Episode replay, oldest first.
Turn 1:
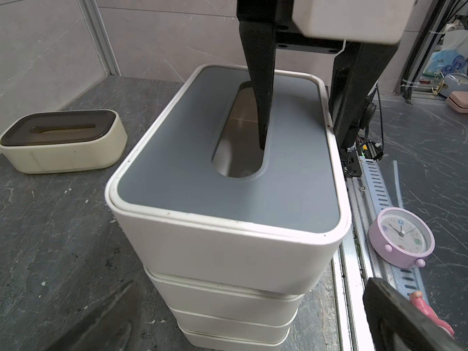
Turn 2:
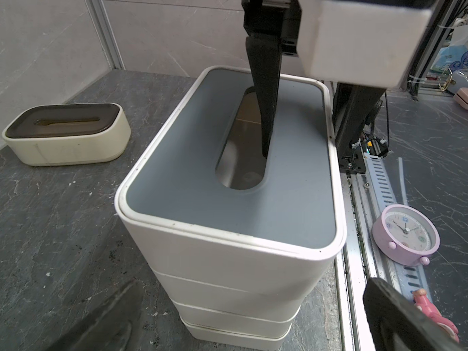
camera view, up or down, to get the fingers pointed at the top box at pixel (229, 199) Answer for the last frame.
up

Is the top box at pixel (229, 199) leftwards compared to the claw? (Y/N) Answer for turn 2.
Y

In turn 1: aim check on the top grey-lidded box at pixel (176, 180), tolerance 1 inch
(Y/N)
N

